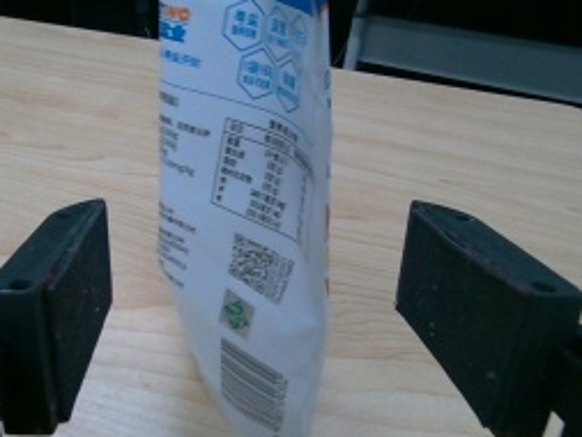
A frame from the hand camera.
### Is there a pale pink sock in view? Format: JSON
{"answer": false}

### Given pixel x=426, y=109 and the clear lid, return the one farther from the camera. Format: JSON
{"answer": null}

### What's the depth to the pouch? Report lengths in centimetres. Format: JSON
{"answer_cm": 13.4}

